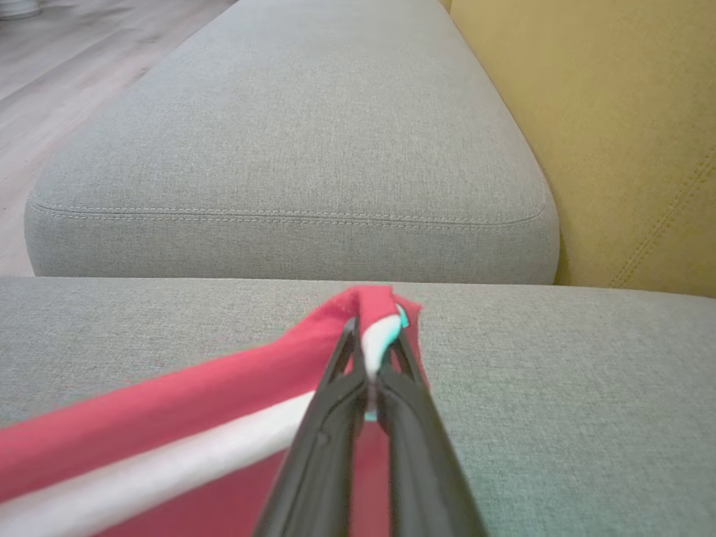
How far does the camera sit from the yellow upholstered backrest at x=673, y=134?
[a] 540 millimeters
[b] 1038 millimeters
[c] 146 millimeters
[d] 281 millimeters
d
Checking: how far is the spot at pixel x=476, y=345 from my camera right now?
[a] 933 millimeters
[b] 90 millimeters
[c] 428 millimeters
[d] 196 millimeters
d
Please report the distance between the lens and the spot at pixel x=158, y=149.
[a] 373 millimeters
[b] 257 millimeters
a
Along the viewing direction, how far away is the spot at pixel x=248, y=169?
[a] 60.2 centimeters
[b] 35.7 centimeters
b
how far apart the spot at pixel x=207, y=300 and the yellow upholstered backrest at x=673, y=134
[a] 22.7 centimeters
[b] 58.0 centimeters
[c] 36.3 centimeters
c
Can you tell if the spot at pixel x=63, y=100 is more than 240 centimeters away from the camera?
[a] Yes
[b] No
b
